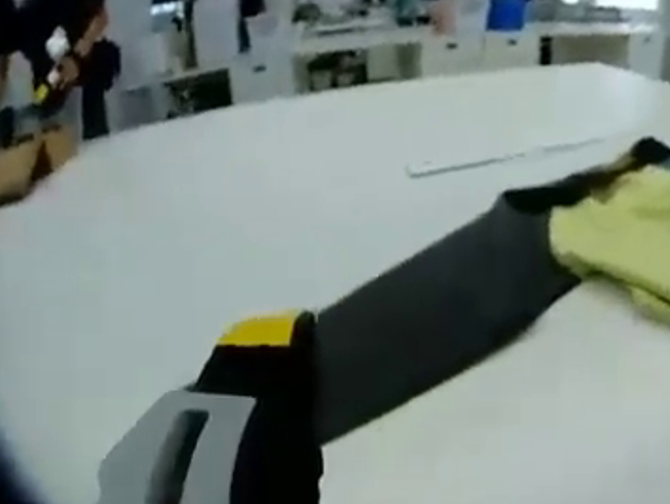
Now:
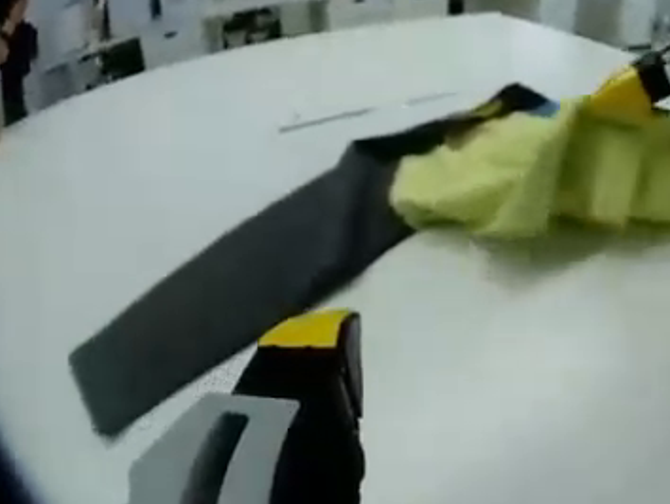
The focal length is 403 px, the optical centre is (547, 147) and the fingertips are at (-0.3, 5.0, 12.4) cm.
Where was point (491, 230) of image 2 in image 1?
[648, 281]
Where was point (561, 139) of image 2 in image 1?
out of view
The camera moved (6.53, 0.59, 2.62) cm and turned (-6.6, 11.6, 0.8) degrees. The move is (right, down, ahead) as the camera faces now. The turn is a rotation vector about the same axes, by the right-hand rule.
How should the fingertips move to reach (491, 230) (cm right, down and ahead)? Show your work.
Same point in image 1: (648, 281)
Lens distortion: too large to triangulate
Depth by eye ≈ 27.9 cm
Right of the camera = (x - centre x) * depth / focal length = (491 - 547) * 27.9 / 403 = -3.9 cm
Down from the camera = (y - centre y) * depth / focal length = (230 - 147) * 27.9 / 403 = 5.7 cm
Offset = (right, down, depth) - fingertips = (-3.9, 5.7, 27.9) - (-0.3, 5.0, 12.4) = (-3.6, 0.7, 15.5) cm
Between the fingers? no
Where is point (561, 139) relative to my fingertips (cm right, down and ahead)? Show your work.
Same point in image 1: out of view, so can't triangulate
Depth by eye ≈ 28.6 cm
Right of the camera = (x - centre x) * depth / focal length = (561 - 547) * 28.6 / 403 = 1.0 cm
Down from the camera = (y - centre y) * depth / focal length = (139 - 147) * 28.6 / 403 = -0.6 cm
Offset = (right, down, depth) - fingertips = (1.0, -0.6, 28.6) - (-0.3, 5.0, 12.4) = (1.3, -5.6, 16.2) cm
Between the fingers? no
